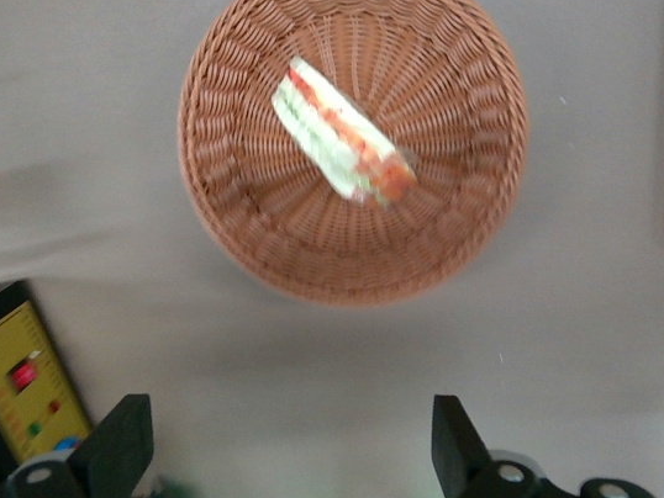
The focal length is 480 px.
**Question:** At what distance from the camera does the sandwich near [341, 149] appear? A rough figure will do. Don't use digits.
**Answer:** Thirty-four centimetres

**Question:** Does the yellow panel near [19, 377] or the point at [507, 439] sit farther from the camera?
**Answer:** The point at [507, 439]

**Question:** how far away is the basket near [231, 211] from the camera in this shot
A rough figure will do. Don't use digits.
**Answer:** Forty-five centimetres

